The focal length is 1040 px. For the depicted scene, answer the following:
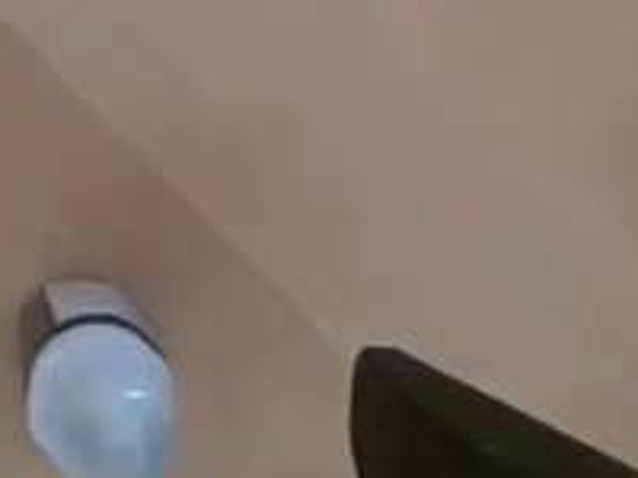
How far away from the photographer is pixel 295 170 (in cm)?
15.9

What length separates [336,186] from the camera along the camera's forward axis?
0.530 ft

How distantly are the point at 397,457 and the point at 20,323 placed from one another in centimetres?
7.2

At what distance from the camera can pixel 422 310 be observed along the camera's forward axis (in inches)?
6.69

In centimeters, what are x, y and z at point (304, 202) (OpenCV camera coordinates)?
(-0.3, -0.6, 16.1)

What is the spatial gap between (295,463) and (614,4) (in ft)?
0.280

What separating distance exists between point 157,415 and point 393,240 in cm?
5.6

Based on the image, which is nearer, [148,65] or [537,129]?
[148,65]

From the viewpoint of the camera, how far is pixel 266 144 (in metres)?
0.157

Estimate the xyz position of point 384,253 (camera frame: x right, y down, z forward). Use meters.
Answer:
(0.009, 0.002, 0.166)

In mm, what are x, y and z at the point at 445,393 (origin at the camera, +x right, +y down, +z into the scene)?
(11, 14, 99)

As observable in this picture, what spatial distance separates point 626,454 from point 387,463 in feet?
0.317

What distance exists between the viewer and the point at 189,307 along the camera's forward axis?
15.7 cm

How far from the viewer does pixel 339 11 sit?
0.157 metres

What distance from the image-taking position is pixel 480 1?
0.164 m

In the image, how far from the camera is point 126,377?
0.122 m

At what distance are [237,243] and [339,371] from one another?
27 mm

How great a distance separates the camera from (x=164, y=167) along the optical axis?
0.500 ft
